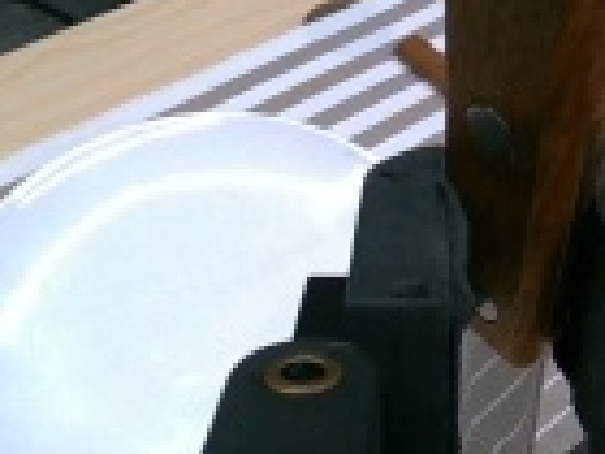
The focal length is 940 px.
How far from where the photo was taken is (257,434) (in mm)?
66

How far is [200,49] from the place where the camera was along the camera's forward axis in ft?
1.63

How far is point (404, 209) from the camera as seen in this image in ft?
0.30

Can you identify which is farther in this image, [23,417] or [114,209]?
[114,209]

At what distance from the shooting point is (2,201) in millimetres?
412

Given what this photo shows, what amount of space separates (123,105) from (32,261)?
10.3cm

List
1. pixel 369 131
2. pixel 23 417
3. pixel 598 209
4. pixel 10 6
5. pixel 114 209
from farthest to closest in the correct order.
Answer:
1. pixel 10 6
2. pixel 369 131
3. pixel 114 209
4. pixel 23 417
5. pixel 598 209

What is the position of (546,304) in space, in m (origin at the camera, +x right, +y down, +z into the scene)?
(0.026, 0.008, 0.097)

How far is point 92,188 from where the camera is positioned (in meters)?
0.42

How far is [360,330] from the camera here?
0.08m

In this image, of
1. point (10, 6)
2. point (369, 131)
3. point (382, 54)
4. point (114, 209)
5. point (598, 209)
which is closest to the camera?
point (598, 209)

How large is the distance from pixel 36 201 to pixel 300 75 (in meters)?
0.14

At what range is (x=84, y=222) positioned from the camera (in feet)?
1.37

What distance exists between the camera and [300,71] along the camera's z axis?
0.49m

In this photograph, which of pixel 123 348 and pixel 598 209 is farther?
pixel 123 348

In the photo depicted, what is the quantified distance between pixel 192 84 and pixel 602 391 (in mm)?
412

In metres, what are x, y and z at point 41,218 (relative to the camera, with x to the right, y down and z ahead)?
(-0.108, -0.004, 0.413)

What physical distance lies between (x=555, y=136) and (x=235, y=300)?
323 millimetres

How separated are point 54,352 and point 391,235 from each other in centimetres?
31.5

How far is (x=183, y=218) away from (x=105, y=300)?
0.163 feet

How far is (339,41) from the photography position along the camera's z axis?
0.50 m

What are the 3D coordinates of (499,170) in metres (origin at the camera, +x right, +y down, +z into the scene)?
(0.019, -0.005, 0.087)

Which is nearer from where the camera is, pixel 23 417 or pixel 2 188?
pixel 23 417
